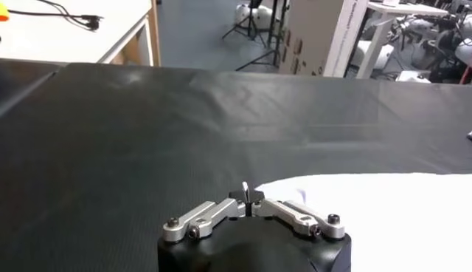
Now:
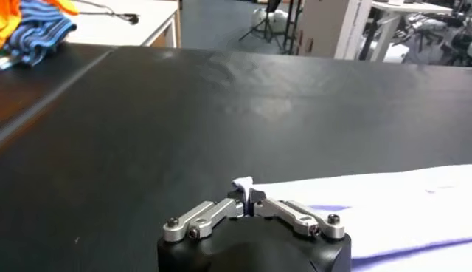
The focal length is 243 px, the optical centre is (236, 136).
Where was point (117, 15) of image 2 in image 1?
[73, 17]
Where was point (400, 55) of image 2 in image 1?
[385, 54]
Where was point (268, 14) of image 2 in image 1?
[252, 10]
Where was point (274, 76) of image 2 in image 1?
[275, 108]
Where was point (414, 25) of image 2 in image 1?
[402, 25]
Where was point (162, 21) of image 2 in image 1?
[131, 25]
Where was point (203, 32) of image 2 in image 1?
[184, 29]
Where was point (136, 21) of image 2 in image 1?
[96, 27]
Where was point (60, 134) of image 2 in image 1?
out of view
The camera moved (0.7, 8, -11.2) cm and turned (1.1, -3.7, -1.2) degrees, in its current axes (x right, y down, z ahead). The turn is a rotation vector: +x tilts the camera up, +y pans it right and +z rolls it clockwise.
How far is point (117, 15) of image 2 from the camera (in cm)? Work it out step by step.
Match in image 1: (73, 17)
Lens distortion: small
Without the rotation = (73, 17) rotated by (-1.1, 3.7, 1.2) degrees = (98, 24)
Shift in x = 98 - 117 = -19 px
Pixels from centre = 98 - 236 = -138 px
Depth = (focal length * move right - pixels from centre * move ahead) / shift = (243 * 0.7 - (-138) * (-11.2)) / (-19) = (170.1 - 1545.6) / (-19) = -1375.5 / (-19) = 72.4 cm
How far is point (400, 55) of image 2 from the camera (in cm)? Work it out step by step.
Match in image 1: (385, 54)
Lens distortion: small
Without the rotation = (385, 54) rotated by (-1.1, 3.7, 1.2) degrees = (408, 59)
Shift in x = 408 - 400 = 8 px, too small to triangulate
Depth ~ 253.1 cm
